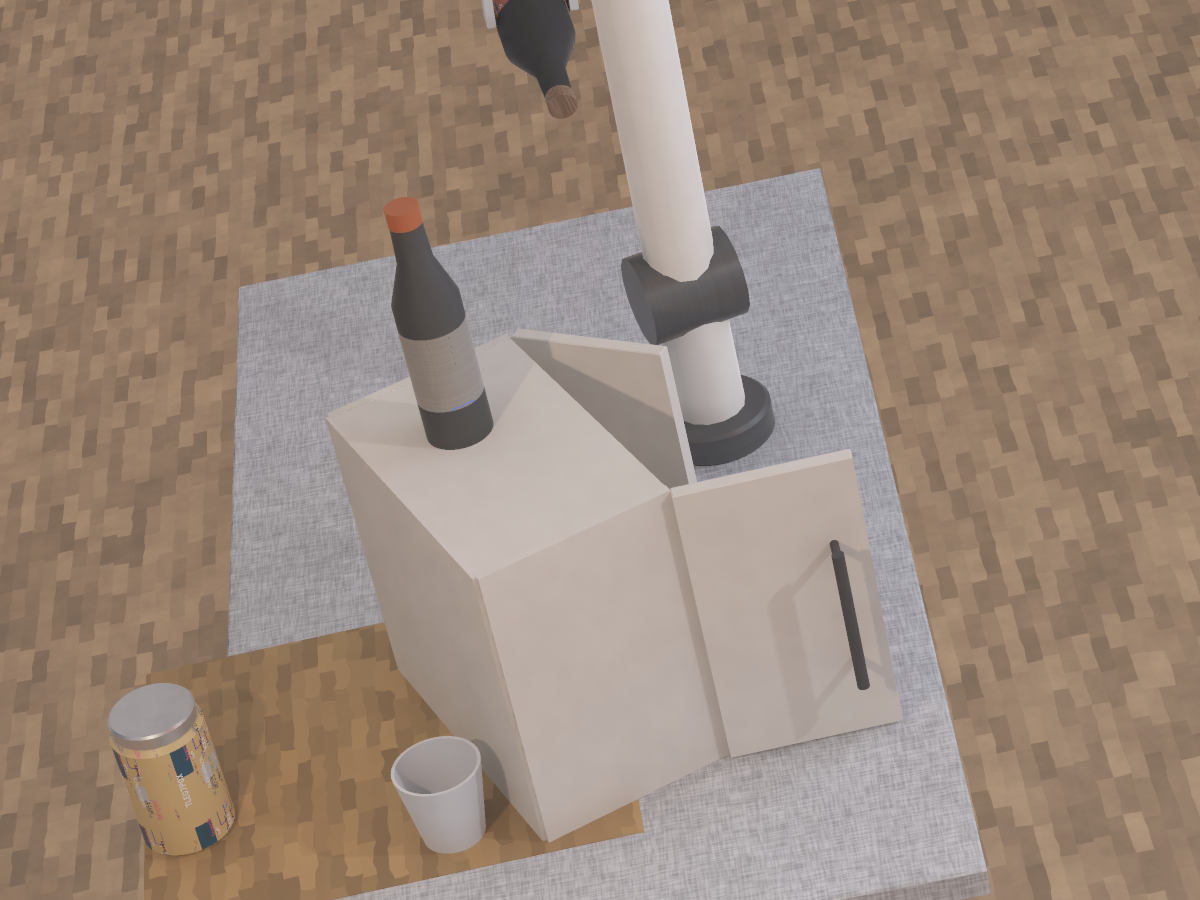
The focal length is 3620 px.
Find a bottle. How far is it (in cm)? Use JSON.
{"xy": [435, 336], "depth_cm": 307.8}
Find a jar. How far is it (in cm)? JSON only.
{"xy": [170, 769], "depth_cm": 316.1}
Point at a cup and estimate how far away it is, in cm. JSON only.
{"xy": [443, 792], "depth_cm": 310.1}
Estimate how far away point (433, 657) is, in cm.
323.1
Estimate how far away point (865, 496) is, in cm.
346.7
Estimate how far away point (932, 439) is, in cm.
504.1
